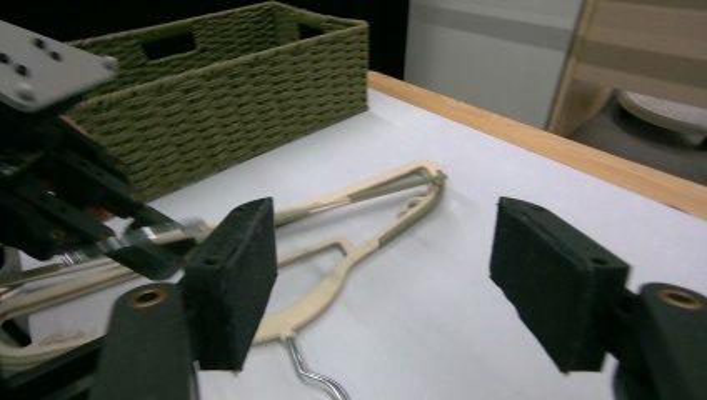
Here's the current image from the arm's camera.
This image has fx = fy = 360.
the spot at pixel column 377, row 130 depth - 49.0 centimeters.
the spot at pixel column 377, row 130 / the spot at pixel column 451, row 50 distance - 130.5 centimeters.
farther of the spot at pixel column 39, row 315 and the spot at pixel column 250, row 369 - The spot at pixel column 39, row 315.
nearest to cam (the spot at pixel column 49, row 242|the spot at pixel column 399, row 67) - The spot at pixel column 49, row 242.
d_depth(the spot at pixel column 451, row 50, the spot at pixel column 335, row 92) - 110.8 centimeters.
